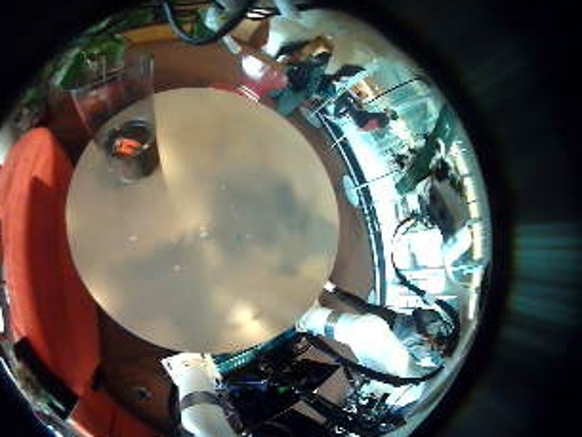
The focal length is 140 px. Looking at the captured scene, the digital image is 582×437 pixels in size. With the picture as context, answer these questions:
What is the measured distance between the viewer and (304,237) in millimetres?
480

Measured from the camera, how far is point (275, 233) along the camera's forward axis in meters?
0.404

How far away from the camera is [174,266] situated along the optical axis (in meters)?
0.208

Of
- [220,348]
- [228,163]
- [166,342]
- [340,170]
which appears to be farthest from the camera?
[340,170]

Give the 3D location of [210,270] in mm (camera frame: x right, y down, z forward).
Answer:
(-167, 110, 258)

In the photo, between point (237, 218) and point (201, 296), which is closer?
point (201, 296)

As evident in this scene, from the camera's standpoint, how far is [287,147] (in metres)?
0.556

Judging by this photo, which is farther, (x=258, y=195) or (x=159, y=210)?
(x=258, y=195)

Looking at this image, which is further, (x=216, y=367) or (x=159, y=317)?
(x=216, y=367)

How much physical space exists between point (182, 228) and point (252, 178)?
24.2cm

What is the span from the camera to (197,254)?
247 millimetres

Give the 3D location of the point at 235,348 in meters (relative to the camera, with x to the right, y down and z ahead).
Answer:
(-0.107, 0.314, 0.240)

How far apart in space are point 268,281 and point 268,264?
0.150 feet

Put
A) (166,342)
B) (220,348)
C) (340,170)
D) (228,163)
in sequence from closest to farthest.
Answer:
(166,342), (220,348), (228,163), (340,170)

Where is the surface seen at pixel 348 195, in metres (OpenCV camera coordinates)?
(1.066, -0.432, 2.740)

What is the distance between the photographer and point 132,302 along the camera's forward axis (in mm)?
123

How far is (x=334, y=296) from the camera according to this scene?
1814 millimetres

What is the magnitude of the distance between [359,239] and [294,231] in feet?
8.379

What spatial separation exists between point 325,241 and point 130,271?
592 millimetres

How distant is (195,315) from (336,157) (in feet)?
11.167

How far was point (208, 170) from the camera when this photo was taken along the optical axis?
1.046ft

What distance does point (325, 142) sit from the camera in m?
2.938

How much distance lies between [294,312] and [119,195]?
55.8 centimetres
